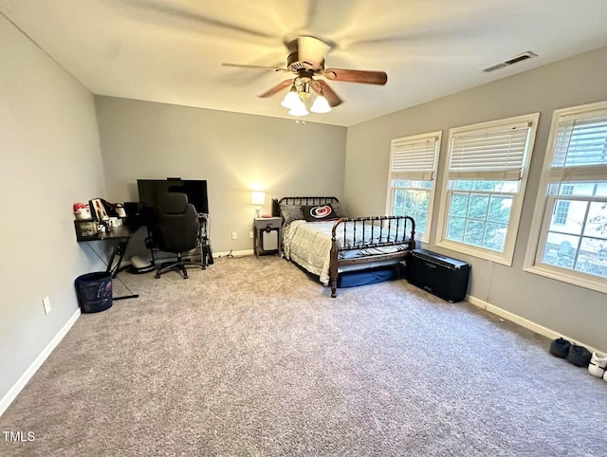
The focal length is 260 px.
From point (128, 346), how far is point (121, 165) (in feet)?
9.18

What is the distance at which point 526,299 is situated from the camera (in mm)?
2605

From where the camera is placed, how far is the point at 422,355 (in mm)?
2133

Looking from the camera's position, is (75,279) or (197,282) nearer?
(75,279)

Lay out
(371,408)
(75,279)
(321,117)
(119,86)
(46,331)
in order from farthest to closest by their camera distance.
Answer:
(321,117)
(119,86)
(75,279)
(46,331)
(371,408)

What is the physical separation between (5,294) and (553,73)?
4596mm

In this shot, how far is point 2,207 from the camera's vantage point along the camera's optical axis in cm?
167

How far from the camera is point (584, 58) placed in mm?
2164

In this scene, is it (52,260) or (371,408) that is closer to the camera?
(371,408)

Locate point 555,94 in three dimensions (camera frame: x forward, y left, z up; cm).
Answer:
(236, -229, 122)

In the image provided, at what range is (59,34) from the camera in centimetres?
205

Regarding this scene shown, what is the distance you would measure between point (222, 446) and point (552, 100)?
3.71 m

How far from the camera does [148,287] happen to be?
10.8 ft

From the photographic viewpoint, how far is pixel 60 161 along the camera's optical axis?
248 cm

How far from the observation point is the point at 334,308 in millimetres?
2871

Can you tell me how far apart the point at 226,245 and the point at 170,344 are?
255 centimetres

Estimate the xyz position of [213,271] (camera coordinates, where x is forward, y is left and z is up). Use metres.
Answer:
(3.90, 1.35, -0.65)

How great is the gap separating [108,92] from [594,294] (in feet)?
18.7

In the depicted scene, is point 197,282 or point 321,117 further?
point 321,117

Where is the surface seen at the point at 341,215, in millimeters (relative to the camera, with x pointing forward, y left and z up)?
(5129, -762, 254)

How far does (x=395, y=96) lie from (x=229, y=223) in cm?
325

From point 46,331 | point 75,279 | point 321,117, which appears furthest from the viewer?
point 321,117

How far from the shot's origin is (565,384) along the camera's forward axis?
187 centimetres
